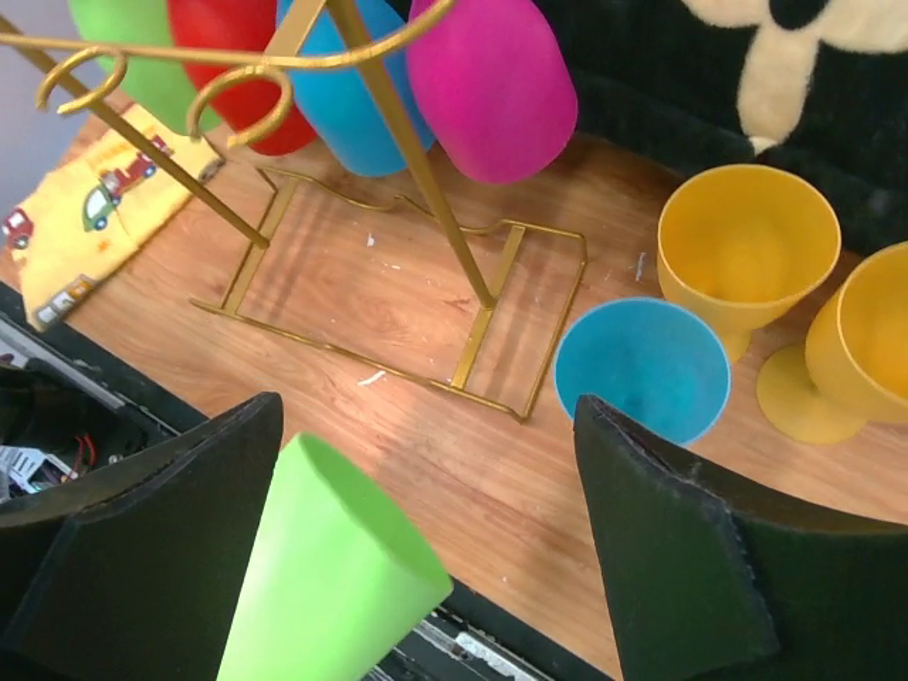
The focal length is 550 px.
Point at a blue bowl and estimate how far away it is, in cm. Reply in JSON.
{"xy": [639, 353], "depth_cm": 34.2}
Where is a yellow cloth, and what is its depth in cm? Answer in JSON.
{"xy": [100, 206], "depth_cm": 64.6}
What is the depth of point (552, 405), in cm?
44.9
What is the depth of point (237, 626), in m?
0.176
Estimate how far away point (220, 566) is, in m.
0.110
